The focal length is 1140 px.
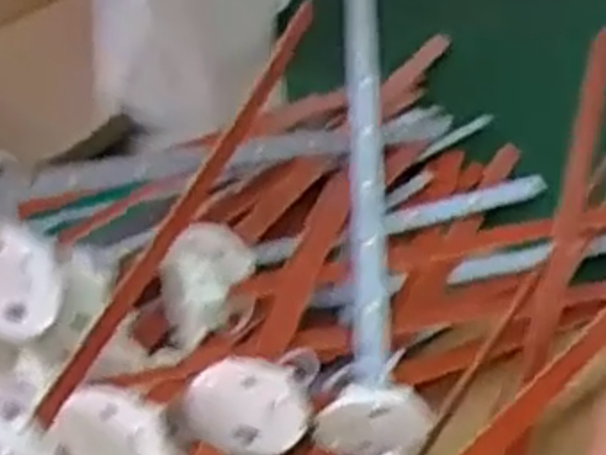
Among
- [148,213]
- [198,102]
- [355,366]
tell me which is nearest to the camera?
[355,366]

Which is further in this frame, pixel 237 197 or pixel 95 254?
pixel 237 197

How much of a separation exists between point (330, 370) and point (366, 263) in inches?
2.17

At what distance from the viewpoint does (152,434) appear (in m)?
0.36

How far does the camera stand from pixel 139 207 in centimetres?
46.4

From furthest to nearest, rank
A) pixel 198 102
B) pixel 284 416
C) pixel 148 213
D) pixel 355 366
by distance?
pixel 198 102 → pixel 148 213 → pixel 355 366 → pixel 284 416

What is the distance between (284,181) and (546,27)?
0.830 feet

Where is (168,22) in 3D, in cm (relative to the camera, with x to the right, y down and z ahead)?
(-6.3, -9.6, 53.8)

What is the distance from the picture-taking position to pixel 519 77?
0.66 meters

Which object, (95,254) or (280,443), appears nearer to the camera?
(280,443)

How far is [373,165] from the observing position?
48.6 centimetres

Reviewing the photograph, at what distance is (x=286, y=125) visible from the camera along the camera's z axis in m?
0.59

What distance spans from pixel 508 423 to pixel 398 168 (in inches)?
7.50

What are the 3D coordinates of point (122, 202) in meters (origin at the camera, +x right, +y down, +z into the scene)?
(-0.068, -0.009, 0.434)

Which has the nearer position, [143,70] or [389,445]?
[389,445]

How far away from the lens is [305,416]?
0.38m

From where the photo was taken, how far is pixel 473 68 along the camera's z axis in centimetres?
66.5

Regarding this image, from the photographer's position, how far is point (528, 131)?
61.7 cm

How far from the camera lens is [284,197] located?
1.700 feet

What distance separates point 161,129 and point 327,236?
6.00 inches

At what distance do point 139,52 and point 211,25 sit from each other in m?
0.08

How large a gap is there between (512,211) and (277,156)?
122 mm

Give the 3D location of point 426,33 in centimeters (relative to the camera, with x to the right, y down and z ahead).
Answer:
(7.6, -12.0, 70.2)
